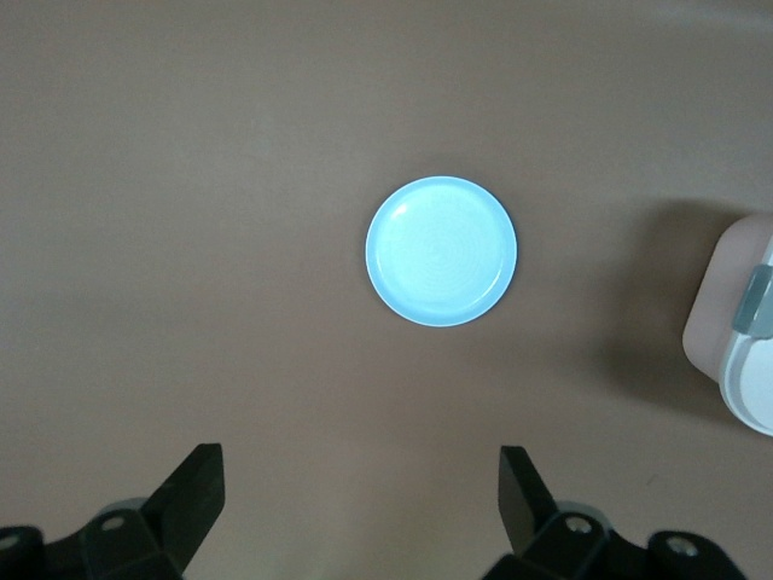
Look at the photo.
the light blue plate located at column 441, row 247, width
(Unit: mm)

185

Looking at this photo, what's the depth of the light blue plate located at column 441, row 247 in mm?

589

